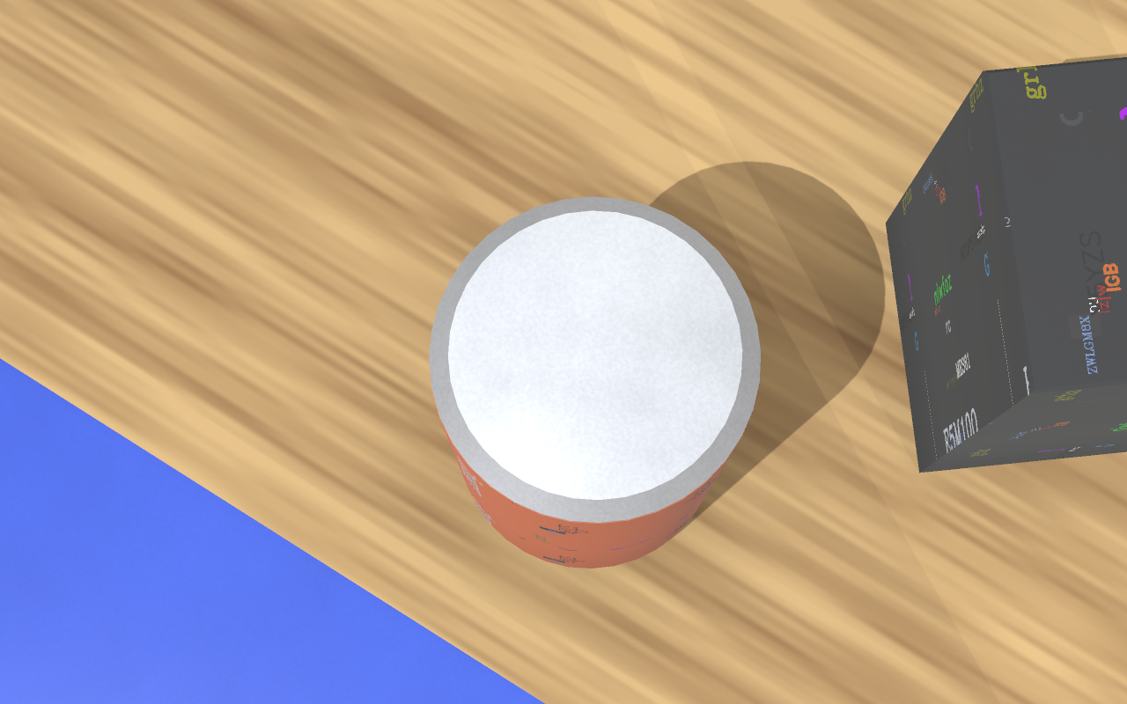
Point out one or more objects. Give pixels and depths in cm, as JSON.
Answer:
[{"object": "can", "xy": [593, 377], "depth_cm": 38.7}]

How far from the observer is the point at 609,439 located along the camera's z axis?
38.5 cm

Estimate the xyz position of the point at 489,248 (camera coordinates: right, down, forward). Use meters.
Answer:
(-0.015, -0.021, 0.393)

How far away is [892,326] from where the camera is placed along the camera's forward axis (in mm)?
513

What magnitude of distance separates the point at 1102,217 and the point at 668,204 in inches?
5.97

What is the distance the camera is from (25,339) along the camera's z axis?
51.3cm

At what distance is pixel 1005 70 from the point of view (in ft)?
1.301

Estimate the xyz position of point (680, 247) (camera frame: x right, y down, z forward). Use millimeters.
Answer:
(23, -21, 392)

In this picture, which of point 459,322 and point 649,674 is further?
point 649,674

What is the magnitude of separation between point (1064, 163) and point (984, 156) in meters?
0.017

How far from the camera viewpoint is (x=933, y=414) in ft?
1.574

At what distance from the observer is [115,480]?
506 mm

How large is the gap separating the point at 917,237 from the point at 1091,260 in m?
0.091

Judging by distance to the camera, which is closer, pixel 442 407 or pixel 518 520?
pixel 442 407

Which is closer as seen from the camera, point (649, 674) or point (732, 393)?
point (732, 393)

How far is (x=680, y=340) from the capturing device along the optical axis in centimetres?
38.8

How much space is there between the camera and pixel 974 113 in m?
0.408

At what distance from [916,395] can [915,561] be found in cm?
4.2
